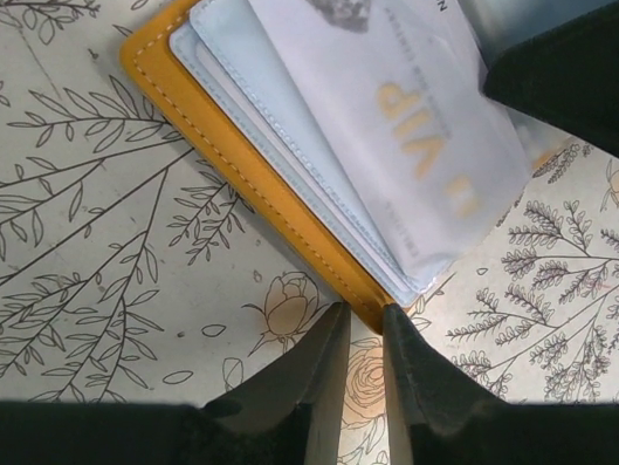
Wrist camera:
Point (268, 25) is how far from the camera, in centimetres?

It's about 12.1 centimetres away.

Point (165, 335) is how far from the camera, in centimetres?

It's about 13.5 centimetres away.

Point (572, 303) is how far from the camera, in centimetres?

It's about 18.3 centimetres away.

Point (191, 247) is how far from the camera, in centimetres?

It's about 13.3 centimetres away.

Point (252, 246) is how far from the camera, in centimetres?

It's about 13.8 centimetres away.

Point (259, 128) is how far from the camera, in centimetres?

It's about 12.6 centimetres away.

